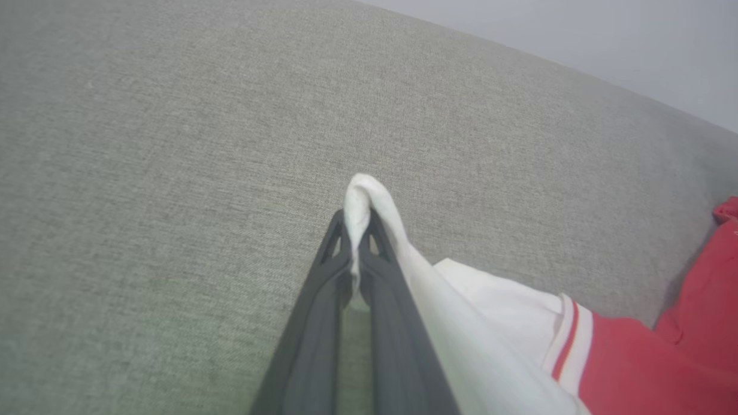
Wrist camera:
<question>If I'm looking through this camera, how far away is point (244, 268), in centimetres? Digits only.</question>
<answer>13.2</answer>
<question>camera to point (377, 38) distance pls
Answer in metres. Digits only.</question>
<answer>0.267</answer>
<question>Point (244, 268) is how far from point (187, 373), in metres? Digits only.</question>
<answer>0.043</answer>
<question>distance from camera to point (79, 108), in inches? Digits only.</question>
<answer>6.2</answer>
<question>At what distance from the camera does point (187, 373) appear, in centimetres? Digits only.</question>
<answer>11.0</answer>
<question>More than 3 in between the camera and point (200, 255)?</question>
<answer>yes</answer>
